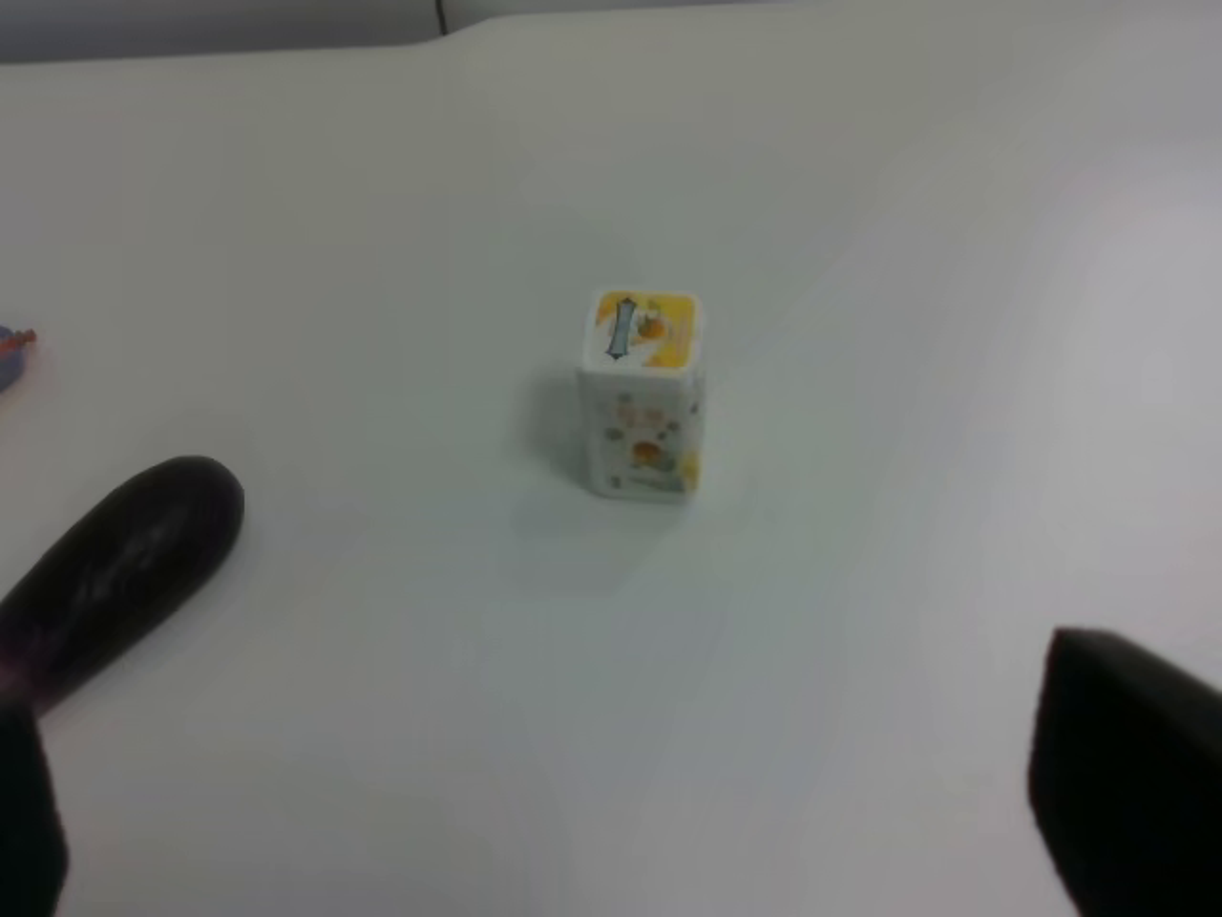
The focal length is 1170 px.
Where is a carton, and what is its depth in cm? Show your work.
Pixel: (644, 392)
Endpoints: (579, 395), (703, 395)
Apparent size = 703 - 579 = 124 px
True size ≈ 4.1 cm
Distance = focal length · true size / apparent size = 1170 · 4.1 / 124 = 38.7 cm
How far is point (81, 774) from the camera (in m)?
0.39
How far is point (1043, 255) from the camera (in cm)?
50.5
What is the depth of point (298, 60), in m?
0.60
